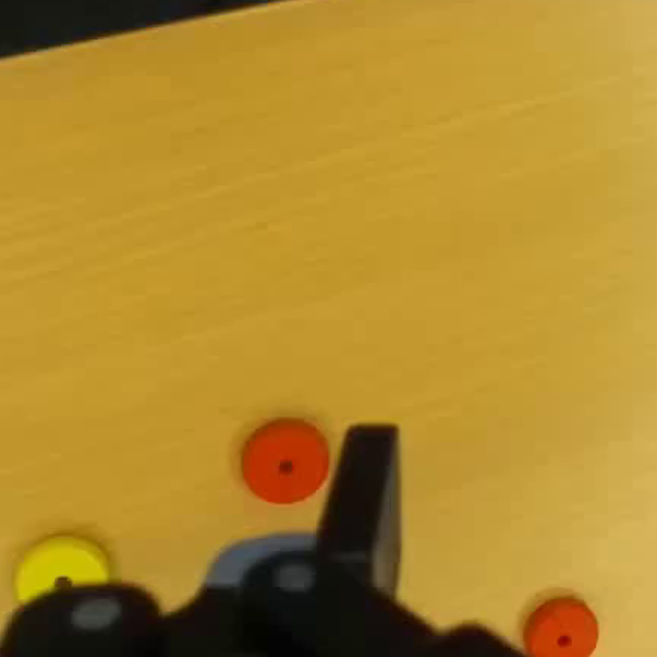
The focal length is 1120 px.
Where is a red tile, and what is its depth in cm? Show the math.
Position in the image: (286, 461)
Edges: (284, 417), (284, 504)
Apparent size = 504 − 417 = 87 px
Actual size ≈ 3.9 cm
Distance = focal length × actual size / apparent size = 1120 × 3.9 / 87 = 50.2 cm
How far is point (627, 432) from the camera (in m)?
0.528
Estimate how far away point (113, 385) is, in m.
0.457
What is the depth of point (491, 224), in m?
0.480
